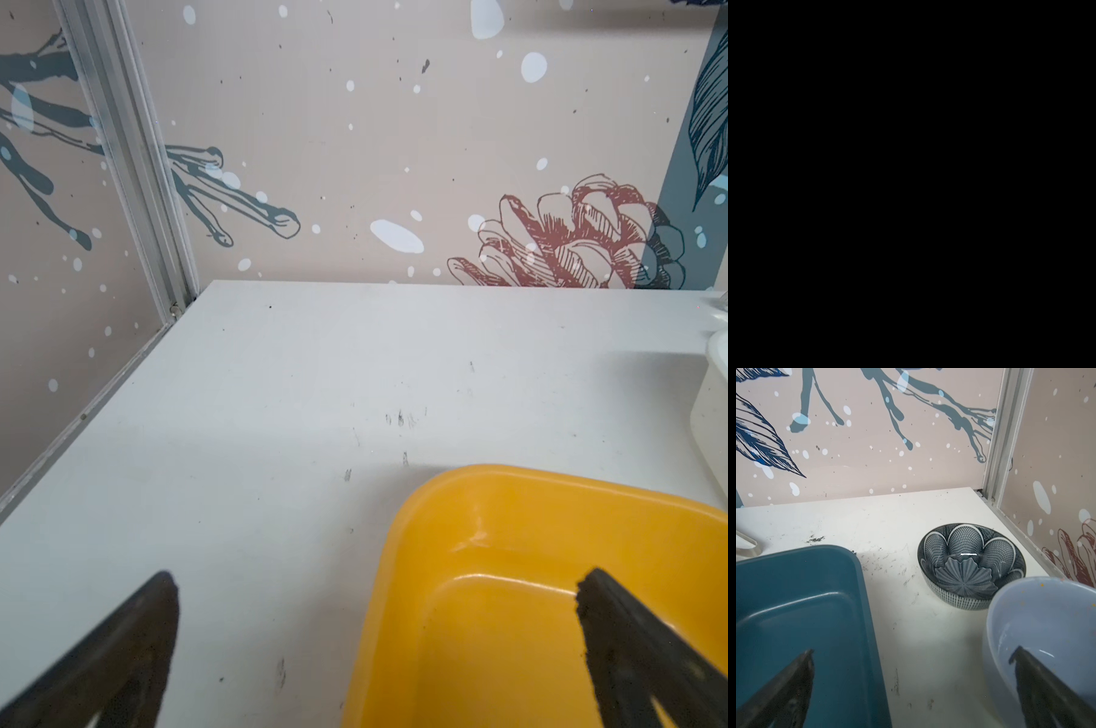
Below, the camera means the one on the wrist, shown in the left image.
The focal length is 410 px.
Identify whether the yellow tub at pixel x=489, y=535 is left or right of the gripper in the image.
Right.

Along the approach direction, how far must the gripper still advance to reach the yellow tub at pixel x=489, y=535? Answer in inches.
Around 3.2 inches.

